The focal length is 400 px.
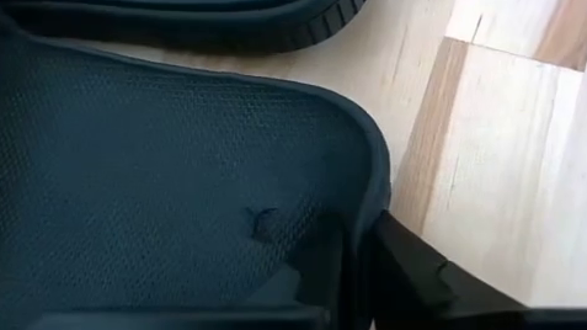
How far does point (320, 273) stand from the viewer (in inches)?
2.74

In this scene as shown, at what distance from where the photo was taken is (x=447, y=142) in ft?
0.358

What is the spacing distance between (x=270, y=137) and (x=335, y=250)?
0.044 metres

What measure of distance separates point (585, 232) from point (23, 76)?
17.0 centimetres

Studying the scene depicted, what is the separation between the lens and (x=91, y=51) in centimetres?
13.0

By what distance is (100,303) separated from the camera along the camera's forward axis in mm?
110

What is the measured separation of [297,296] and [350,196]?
0.145ft

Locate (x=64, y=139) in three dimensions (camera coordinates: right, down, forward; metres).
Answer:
(-0.069, -0.008, 0.125)

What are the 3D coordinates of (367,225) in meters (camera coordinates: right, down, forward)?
(0.017, 0.014, 0.092)

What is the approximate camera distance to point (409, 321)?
0.064 meters

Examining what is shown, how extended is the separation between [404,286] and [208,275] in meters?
0.058

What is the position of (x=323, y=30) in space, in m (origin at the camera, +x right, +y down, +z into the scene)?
(0.009, -0.040, 0.117)

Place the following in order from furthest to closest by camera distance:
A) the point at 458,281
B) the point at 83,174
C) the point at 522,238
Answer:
the point at 83,174 → the point at 522,238 → the point at 458,281

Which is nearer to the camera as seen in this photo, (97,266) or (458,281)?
(458,281)

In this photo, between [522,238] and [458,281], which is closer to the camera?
[458,281]

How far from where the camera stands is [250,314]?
3.5 cm

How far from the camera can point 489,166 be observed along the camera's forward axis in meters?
0.105

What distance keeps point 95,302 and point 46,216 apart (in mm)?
30

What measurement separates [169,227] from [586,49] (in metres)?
0.127

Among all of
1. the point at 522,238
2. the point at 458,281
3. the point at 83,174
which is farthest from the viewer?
the point at 83,174

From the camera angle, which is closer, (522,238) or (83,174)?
(522,238)

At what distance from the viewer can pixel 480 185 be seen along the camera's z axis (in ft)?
0.344

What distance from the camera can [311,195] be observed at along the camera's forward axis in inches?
4.16
